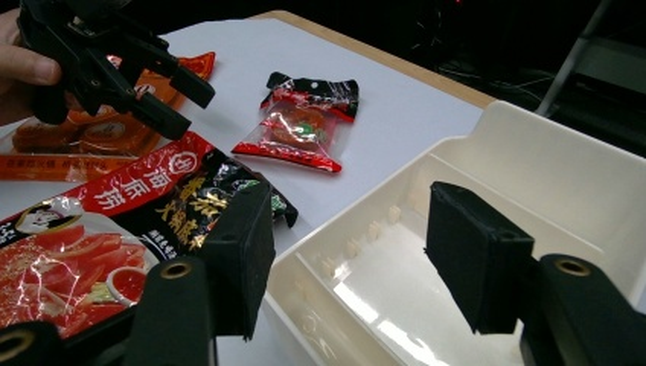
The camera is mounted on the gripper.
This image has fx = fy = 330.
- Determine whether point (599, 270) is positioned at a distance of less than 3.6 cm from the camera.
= no
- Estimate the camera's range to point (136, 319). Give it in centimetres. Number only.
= 5.2
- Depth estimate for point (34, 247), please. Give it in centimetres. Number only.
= 22.4
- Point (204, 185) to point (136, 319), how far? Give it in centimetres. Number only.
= 23.0
